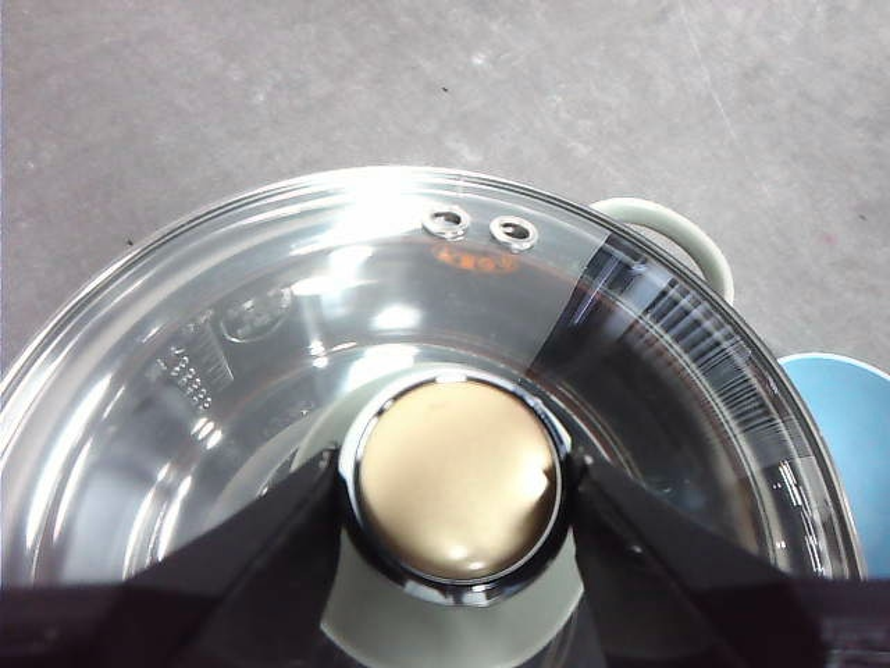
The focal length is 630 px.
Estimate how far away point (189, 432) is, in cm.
21.8
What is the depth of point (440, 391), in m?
0.119
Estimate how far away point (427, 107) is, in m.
0.432
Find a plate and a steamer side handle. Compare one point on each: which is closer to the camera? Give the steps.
Plate: pixel (851, 419), depth ~ 31.7 cm
Steamer side handle: pixel (682, 237), depth ~ 25.2 cm
Compare the depths: 25.2 < 31.7
Answer: steamer side handle
